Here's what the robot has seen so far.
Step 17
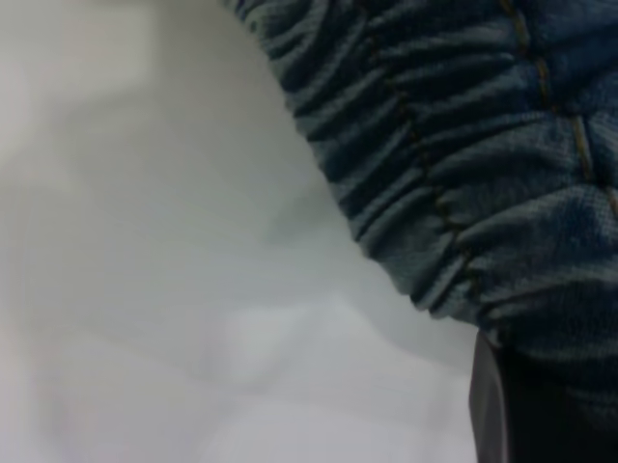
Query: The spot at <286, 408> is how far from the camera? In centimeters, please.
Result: 19.4 centimetres
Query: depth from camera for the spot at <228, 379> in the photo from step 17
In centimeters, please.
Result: 18.7 centimetres
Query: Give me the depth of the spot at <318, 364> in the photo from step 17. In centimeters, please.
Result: 19.3 centimetres
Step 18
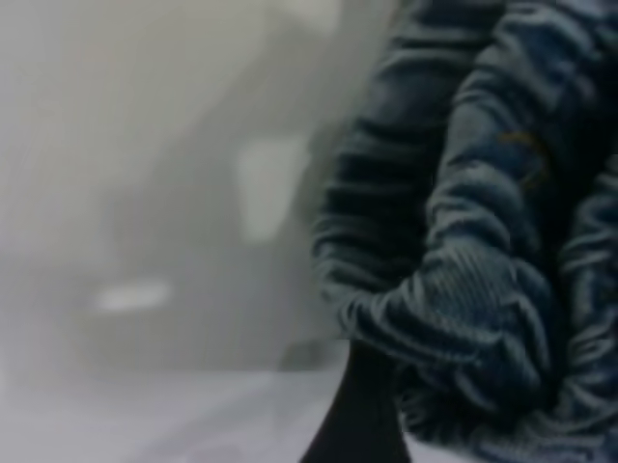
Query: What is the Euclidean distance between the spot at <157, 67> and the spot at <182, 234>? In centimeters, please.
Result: 2.9 centimetres
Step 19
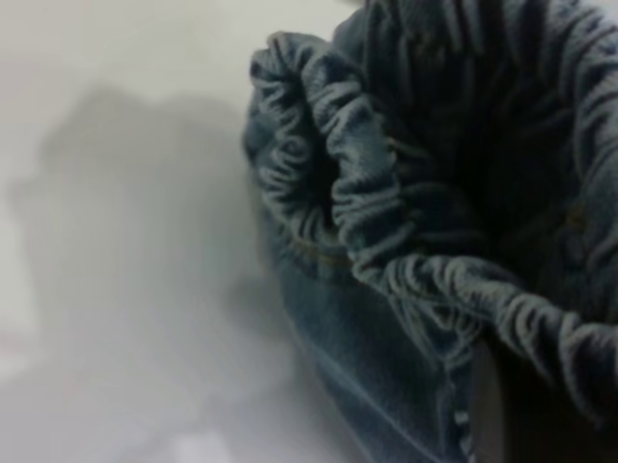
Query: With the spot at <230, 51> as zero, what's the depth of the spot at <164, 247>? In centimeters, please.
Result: -3.8 centimetres
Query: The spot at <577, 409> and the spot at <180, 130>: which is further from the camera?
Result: the spot at <180, 130>
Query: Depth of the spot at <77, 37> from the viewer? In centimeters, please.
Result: 24.1 centimetres
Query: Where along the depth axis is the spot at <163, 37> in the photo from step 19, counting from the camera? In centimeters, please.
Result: 26.1 centimetres
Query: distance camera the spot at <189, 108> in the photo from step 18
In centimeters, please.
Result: 10.4 centimetres
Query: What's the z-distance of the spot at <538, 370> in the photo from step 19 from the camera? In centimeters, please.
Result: 11.0 centimetres
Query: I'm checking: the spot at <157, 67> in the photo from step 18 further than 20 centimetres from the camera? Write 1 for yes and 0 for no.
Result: 0
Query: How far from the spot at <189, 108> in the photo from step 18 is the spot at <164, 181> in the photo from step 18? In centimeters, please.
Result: 1.4 centimetres
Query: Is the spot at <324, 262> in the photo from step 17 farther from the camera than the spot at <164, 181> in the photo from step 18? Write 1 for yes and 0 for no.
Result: 1
